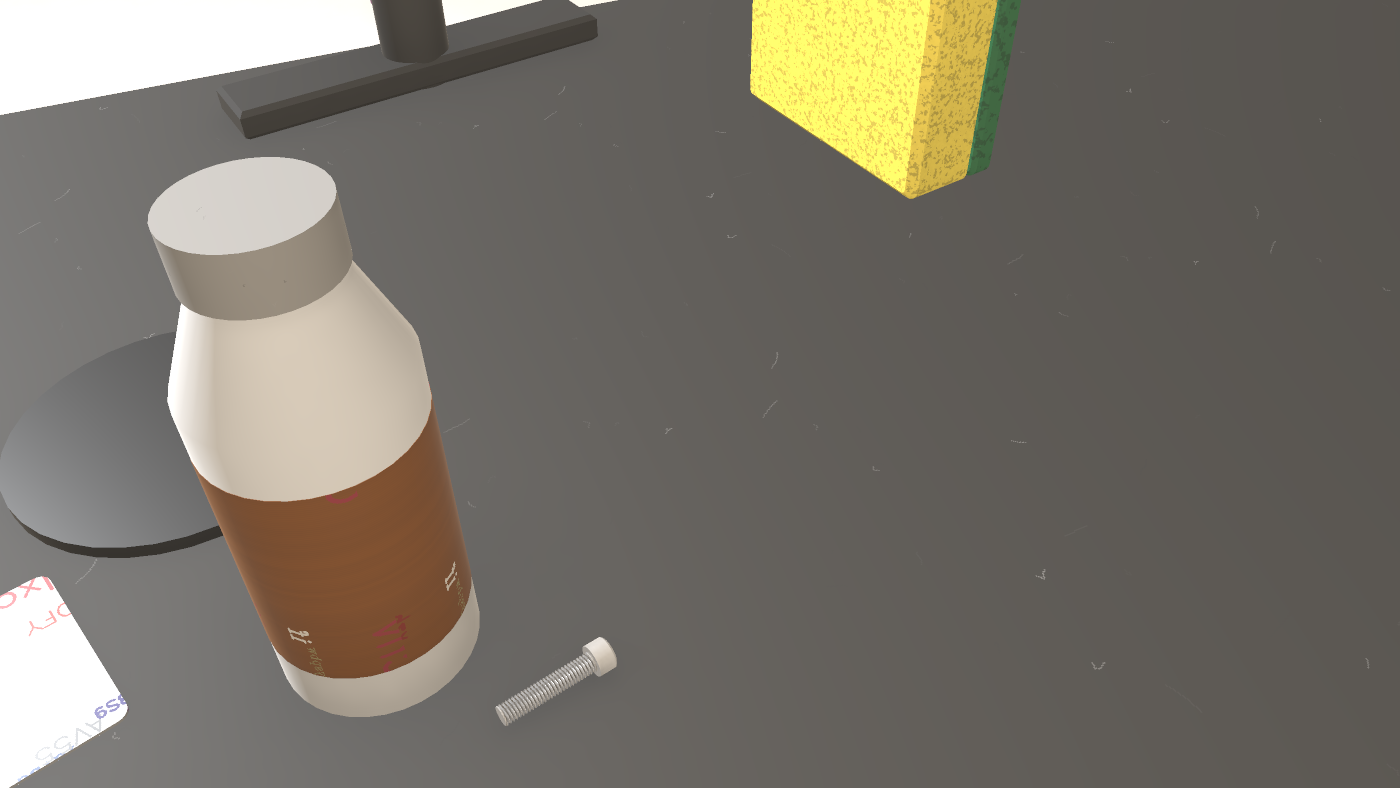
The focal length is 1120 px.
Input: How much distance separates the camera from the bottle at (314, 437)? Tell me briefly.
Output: 0.193 m.
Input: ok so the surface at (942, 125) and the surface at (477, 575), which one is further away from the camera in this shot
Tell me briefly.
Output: The surface at (477, 575).
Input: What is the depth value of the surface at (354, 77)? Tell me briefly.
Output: Looks like 0.452 m.
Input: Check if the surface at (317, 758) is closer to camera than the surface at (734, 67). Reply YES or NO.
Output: YES
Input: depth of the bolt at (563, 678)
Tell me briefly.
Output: I'd say 0.248 m.
